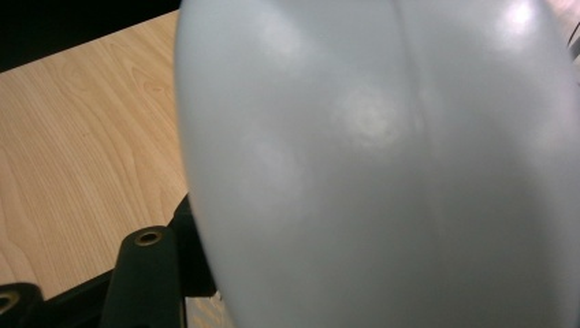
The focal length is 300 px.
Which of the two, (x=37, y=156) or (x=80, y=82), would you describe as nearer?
(x=37, y=156)

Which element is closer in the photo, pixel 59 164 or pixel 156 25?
pixel 59 164

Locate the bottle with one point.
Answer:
(383,170)

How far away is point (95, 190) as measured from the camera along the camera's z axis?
0.265m

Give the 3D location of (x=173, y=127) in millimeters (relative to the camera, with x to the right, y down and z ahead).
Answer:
(-122, -39, 312)

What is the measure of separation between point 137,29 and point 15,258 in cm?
34.5

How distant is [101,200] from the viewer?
0.847 ft

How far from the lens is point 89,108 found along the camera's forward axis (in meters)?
0.332

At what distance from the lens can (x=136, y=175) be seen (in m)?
0.274

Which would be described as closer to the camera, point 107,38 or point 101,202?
point 101,202

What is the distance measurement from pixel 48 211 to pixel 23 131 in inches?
4.71

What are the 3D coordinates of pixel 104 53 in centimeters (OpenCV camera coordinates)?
(-25.0, -15.1, 40.0)

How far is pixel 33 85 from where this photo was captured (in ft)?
1.178

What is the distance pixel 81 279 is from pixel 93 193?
0.078 meters

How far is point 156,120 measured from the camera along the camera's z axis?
0.319 metres

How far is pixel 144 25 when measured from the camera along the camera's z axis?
44.4cm

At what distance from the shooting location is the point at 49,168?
28.1cm

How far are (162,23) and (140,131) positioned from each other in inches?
9.04
